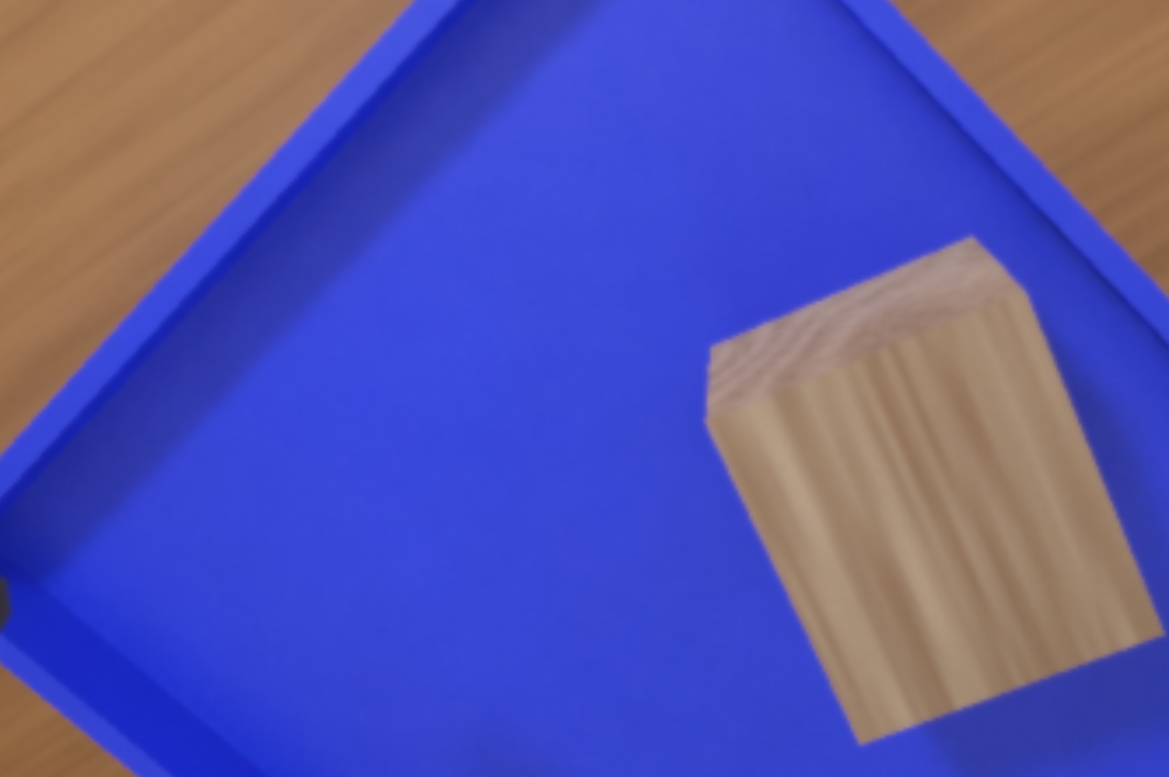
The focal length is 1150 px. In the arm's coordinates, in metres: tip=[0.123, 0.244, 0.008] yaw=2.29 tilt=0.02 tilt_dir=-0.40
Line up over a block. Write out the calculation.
Block: at (925, 491)
Spot straight below the gripper: (641, 391)
Offset right in the picture ≈ 0.034 m
Offset up in the picture ≈ -0.001 m
Picture right, in the arm's axes = (cos(yaw), sin(yaw)) = (cos(2.29), sin(2.29)) = (-0.659, 0.752)
Picture up, in the arm's axes = (-sin(yaw), cos(yaw)) = (-0.752, -0.659)
Move = offset right × picture right + offset up × picture up = 0.034 × (-0.659, 0.752) + (-0.001) × (-0.752, -0.659) = (-0.022, 0.026) m
New position = tip + move = (0.123, 0.244) + (-0.022, 0.026) = (0.101, 0.270) m
Distance to move = √((-0.022)² + 0.026²) = 0.034 m
Lined up before moving (within 0.02 m)? 0.034 ≥ 0.02, so no
